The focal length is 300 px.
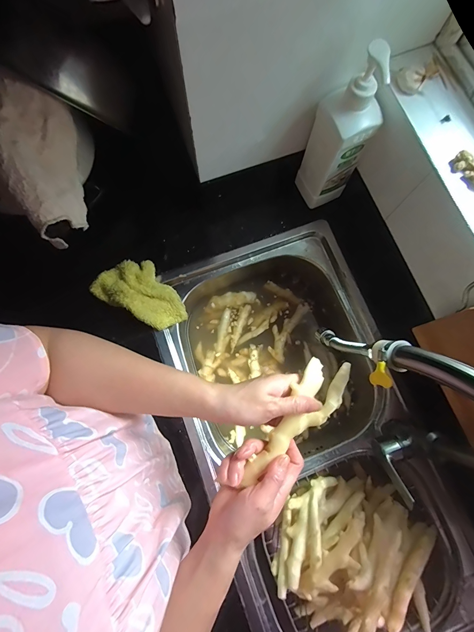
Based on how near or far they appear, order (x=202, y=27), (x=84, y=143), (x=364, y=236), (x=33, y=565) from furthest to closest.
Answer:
1. (x=364, y=236)
2. (x=84, y=143)
3. (x=202, y=27)
4. (x=33, y=565)

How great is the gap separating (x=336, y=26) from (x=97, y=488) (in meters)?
0.578

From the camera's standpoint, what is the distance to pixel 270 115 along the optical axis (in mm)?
472

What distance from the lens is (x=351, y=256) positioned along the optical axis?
27.50 inches

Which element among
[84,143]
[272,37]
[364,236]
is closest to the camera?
[272,37]

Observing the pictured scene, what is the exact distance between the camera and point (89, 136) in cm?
51.8

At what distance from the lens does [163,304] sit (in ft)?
1.912

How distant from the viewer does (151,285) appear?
0.577m

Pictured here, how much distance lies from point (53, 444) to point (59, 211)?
274 mm

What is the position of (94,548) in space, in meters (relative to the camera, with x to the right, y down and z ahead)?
(-0.110, 0.180, 0.235)

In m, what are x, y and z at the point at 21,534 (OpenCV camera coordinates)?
(-0.137, 0.139, 0.193)

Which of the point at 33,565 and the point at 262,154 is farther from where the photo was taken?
the point at 262,154

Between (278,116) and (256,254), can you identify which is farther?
(256,254)

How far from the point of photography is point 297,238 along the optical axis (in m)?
0.639

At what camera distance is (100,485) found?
0.869 ft

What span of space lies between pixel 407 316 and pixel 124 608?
0.644 meters

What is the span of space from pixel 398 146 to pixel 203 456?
2.234 feet

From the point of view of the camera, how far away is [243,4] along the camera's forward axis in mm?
313

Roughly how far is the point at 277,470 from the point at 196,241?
0.493m

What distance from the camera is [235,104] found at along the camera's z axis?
43.3cm

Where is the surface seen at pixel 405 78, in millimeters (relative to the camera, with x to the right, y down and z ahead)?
(233, -330, 421)

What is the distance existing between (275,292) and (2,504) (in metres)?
0.611

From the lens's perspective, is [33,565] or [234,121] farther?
[234,121]
